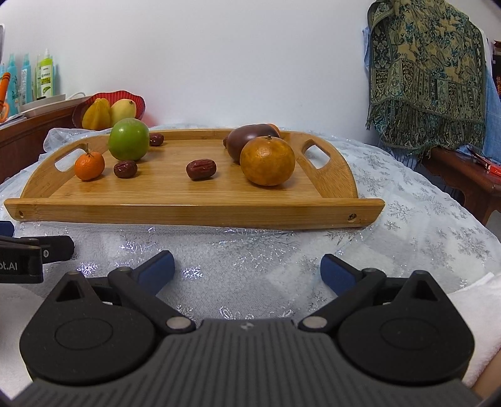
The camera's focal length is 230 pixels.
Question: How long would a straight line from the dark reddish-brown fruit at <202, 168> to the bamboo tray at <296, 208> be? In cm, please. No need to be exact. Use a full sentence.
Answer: The segment joining the dark reddish-brown fruit at <202, 168> and the bamboo tray at <296, 208> has a length of 11 centimetres.

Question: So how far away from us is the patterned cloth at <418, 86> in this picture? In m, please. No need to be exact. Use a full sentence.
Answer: From the lens, the patterned cloth at <418, 86> is about 0.52 metres away.

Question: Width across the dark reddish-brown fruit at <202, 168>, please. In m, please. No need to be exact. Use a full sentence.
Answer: The true width of the dark reddish-brown fruit at <202, 168> is 0.02 metres.

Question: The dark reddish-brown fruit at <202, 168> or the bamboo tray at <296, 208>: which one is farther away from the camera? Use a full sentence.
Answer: In this photo, of the dark reddish-brown fruit at <202, 168> and the bamboo tray at <296, 208>, the more distant one is the dark reddish-brown fruit.

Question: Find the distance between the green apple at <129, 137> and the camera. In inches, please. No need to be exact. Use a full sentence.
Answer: Seen from the camera, the green apple at <129, 137> lies at a depth of 10 inches.

